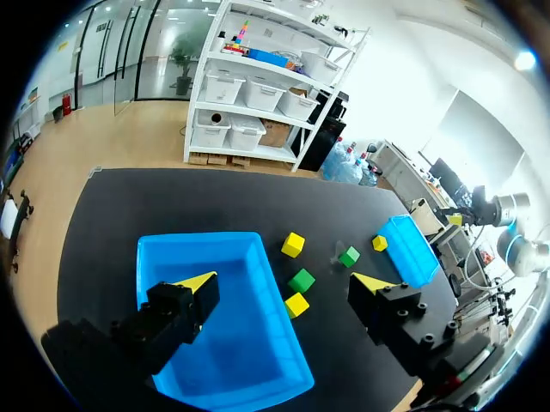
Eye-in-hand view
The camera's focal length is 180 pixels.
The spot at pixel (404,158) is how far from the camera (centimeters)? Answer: 213.6
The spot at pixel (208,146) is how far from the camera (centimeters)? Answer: 136.9
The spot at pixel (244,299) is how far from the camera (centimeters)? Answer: 24.7
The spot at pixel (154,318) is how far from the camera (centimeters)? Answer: 4.9
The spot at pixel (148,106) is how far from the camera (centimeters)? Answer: 176.2
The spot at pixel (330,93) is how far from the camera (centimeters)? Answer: 128.1
